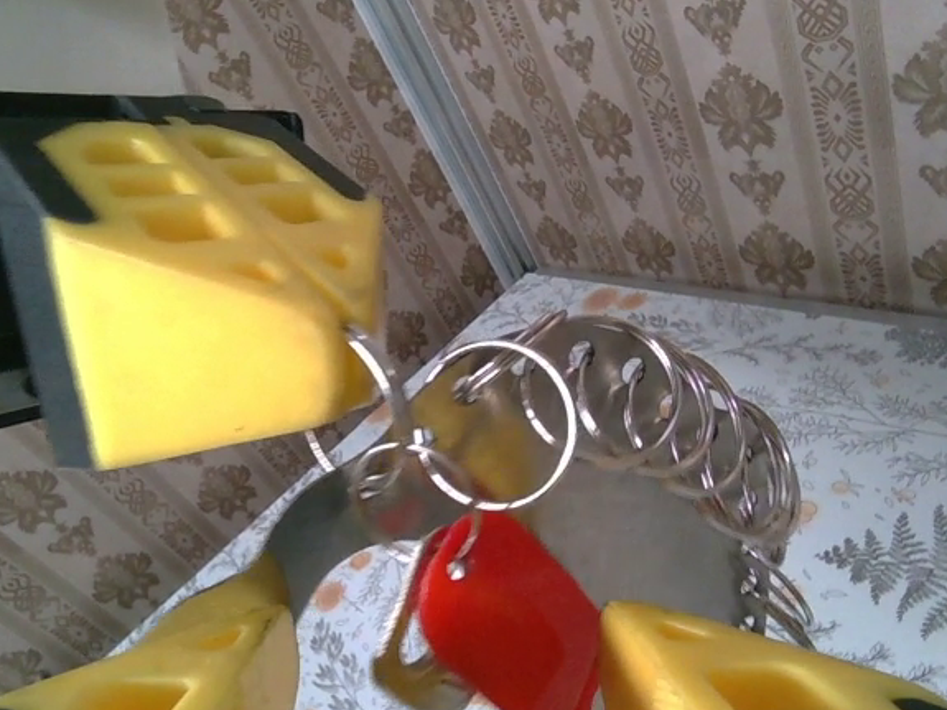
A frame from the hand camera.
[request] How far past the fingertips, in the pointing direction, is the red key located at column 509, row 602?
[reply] 0.5 cm
